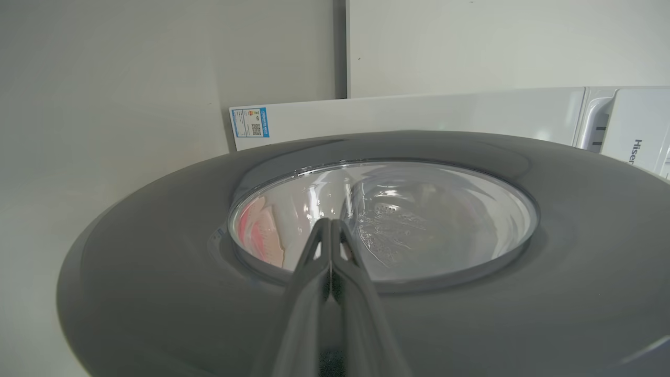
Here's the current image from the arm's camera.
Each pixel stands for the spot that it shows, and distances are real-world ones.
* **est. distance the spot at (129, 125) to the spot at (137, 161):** 6 cm
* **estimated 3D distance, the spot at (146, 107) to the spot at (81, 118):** 11 cm
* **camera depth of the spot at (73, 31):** 37 cm
